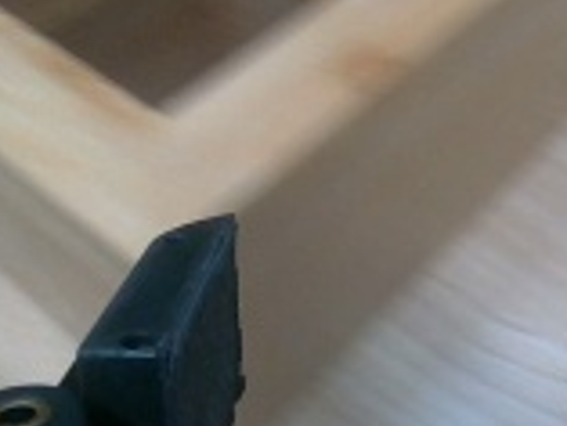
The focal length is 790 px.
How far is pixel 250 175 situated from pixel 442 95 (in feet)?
0.18

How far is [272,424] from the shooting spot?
0.630 feet

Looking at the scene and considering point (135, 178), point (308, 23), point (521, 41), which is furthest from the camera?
point (521, 41)

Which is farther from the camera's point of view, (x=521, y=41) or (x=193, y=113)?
(x=521, y=41)

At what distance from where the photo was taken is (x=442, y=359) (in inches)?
7.92

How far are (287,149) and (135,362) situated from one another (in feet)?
0.24

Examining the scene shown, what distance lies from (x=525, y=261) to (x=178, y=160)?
0.396 ft

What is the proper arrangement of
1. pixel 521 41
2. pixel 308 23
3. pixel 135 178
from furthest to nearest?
1. pixel 521 41
2. pixel 308 23
3. pixel 135 178

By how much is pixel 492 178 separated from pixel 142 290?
6.32 inches

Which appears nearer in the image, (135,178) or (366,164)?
(135,178)

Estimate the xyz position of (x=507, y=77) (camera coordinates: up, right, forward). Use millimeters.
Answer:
(33, 55, 191)

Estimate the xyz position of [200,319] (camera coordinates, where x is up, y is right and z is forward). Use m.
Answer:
(-0.011, -0.008, 0.079)

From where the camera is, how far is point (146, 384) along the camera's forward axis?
7.0 centimetres

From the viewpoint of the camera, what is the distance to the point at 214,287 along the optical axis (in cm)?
8.6

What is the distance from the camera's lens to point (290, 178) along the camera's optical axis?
14.0 cm

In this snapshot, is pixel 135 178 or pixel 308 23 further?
pixel 308 23

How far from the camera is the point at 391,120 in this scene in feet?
0.51

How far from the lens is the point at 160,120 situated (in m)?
0.14

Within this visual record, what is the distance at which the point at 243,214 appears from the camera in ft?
0.44

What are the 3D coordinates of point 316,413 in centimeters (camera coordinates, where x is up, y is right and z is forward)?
(-5.0, 0.8, 19.4)

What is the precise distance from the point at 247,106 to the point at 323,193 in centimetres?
2.2

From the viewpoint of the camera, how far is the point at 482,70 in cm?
17.7

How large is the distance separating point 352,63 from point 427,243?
0.07m
